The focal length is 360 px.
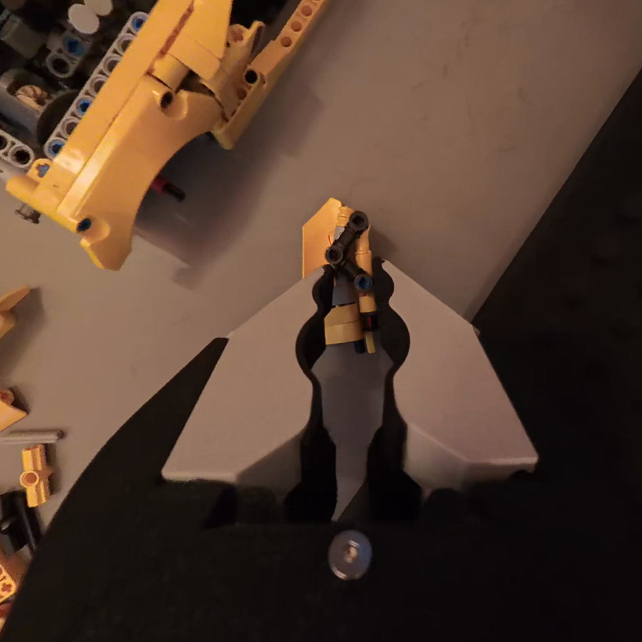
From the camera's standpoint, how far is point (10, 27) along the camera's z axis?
12.9 centimetres

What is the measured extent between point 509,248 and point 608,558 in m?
0.141

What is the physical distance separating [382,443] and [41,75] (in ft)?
0.673

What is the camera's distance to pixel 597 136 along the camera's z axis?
0.153 m

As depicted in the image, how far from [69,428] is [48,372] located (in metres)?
0.027

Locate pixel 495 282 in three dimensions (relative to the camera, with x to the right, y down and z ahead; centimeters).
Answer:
(8.4, -1.8, 16.5)

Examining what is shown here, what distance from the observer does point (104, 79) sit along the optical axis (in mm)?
121

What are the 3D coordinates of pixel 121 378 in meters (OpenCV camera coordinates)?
(-0.087, 0.025, 0.175)

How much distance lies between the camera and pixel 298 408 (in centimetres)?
7.7

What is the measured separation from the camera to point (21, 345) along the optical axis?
175 millimetres

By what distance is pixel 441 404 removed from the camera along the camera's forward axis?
0.248ft

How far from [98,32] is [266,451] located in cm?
15.7

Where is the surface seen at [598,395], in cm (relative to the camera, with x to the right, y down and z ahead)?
(11.7, 3.1, 14.3)

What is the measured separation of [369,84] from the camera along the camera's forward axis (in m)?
0.159

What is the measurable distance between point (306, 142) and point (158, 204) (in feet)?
0.234

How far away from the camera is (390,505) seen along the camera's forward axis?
0.160 m

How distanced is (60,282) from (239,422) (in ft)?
0.463

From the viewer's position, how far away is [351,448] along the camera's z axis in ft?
0.571
